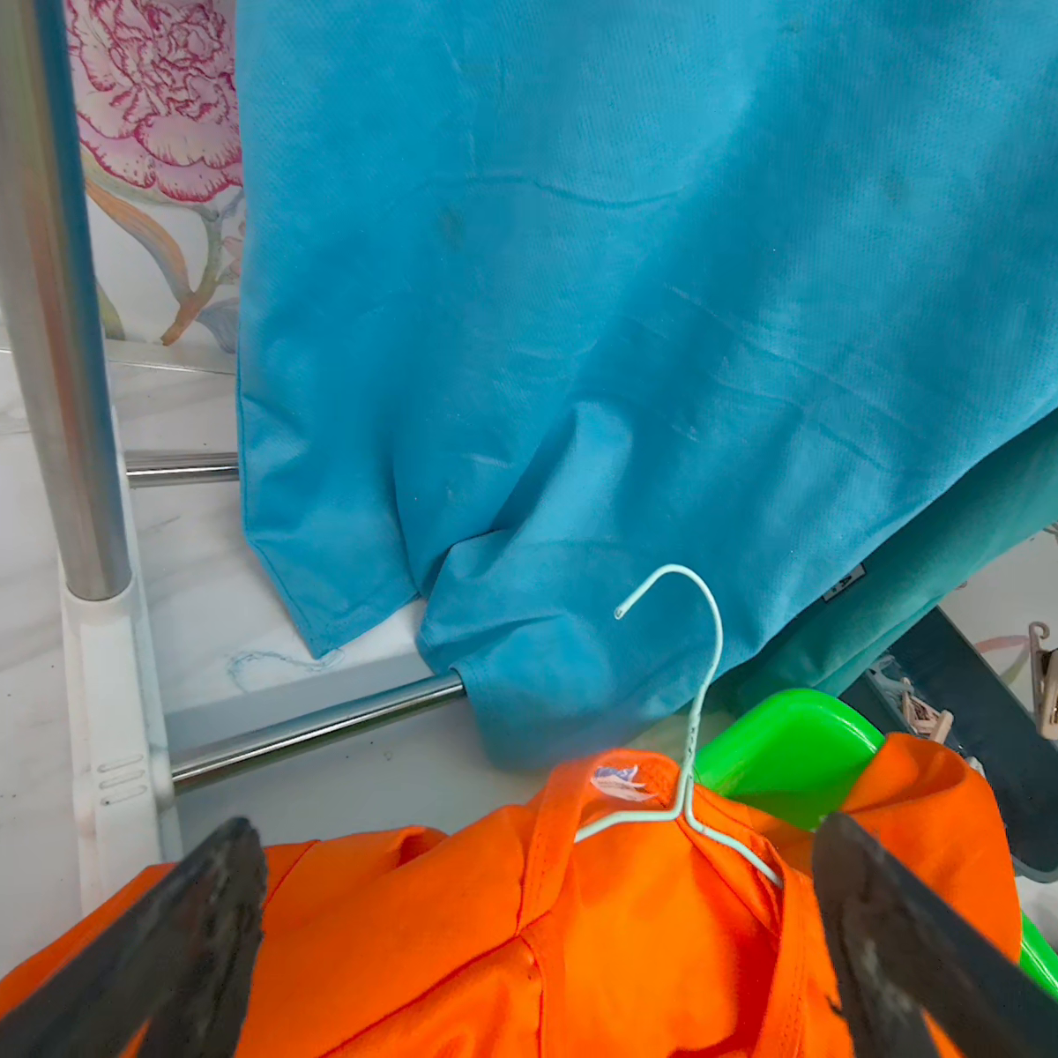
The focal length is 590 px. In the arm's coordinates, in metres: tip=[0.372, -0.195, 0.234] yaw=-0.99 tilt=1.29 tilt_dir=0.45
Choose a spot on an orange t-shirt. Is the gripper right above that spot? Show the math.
Orange t-shirt: at (499, 938)
Going straight down, the gripper lands at: (384, 973)
Error right in the image ≈ 0.033 m
Error up in the image ≈ 0.011 m
Image right, in the arm's axes = (cos(yaw), sin(yaw)) = (cos(-0.99), sin(-0.99)) = (0.549, -0.836)
Image up, in the arm's axes = (-sin(yaw), cos(yaw)) = (0.836, 0.549)
Move = error right * image right + error up * image up = 0.033 * (0.549, -0.836) + 0.011 * (0.836, 0.549) = (0.027, -0.022) m
Target = tip + move = (0.372, -0.195) + (0.027, -0.022) = (0.399, -0.217) m
Distance to move = sqrt(0.027^2 + (-0.022)^2) = 0.035 m
Lined up (within 0.02 m)? 0.035 >= 0.02, so no
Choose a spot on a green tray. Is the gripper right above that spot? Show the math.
Green tray: at (787, 762)
Going straight down, the gripper lands at: (384, 973)
Error right in the image ≈ 0.231 m
Error up in the image ≈ 0.120 m
Image right, in the arm's axes = (cos(yaw), sin(yaw)) = (cos(-0.99), sin(-0.99)) = (0.549, -0.836)
Image up, in the arm's axes = (-sin(yaw), cos(yaw)) = (0.836, 0.549)
Move = error right * image right + error up * image up = 0.231 * (0.549, -0.836) + 0.120 * (0.836, 0.549) = (0.227, -0.127) m
Target = tip + move = (0.372, -0.195) + (0.227, -0.127) = (0.599, -0.322) m
Distance to move = sqrt(0.227^2 + (-0.127)^2) = 0.260 m
Lined up (within 0.02 m)? 0.260 >= 0.02, so no
